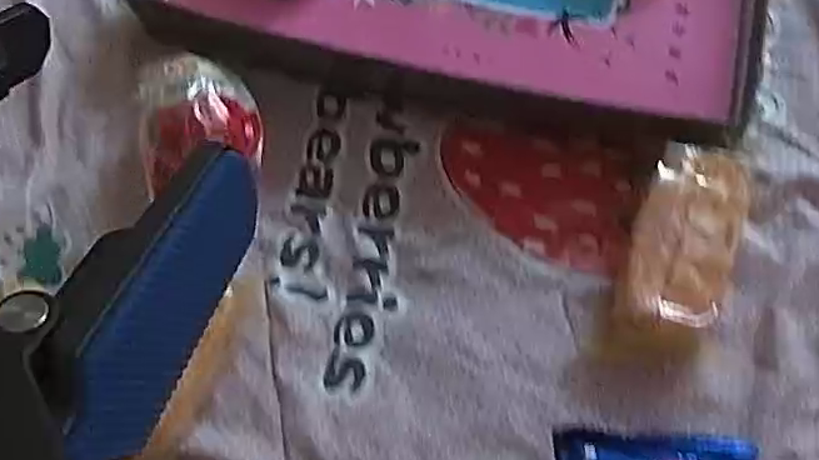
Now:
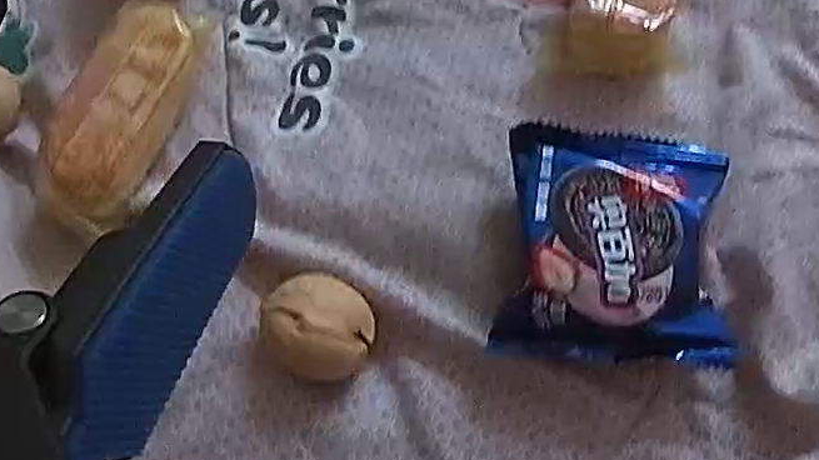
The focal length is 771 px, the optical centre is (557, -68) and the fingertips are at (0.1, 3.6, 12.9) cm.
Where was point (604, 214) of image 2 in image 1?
out of view
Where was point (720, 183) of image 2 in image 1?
out of view
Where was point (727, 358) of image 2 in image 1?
out of view
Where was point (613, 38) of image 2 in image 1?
[657, 333]
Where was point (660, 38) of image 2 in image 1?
[703, 328]
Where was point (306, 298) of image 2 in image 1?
out of view
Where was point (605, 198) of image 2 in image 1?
out of view
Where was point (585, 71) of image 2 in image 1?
[627, 355]
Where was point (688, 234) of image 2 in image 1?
out of view
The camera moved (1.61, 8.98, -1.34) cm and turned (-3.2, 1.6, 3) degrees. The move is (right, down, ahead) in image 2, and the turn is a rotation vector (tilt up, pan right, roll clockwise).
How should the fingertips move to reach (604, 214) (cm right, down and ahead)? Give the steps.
Match in image 1: out of view, so can't triangulate
Estimated depth ≈ 21.8 cm
Right of the camera ≈ 1.4 cm
Down from the camera ≈ 8.4 cm
Offset = (right, down, depth) − fingertips = (1.4, 8.4, 21.8) − (0.1, 3.6, 12.9) = (1.3, 4.8, 8.9) cm
Would the fingertips close on that exact spot? no
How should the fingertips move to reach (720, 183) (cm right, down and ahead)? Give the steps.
Match in image 1: out of view, so can't triangulate
Estimated depth ≈ 23.6 cm
Right of the camera ≈ 5.3 cm
Down from the camera ≈ 8.1 cm
Offset = (right, down, depth) − fingertips = (5.3, 8.1, 23.6) − (0.1, 3.6, 12.9) = (5.2, 4.5, 10.7) cm
Would the fingertips close on that exact spot? no
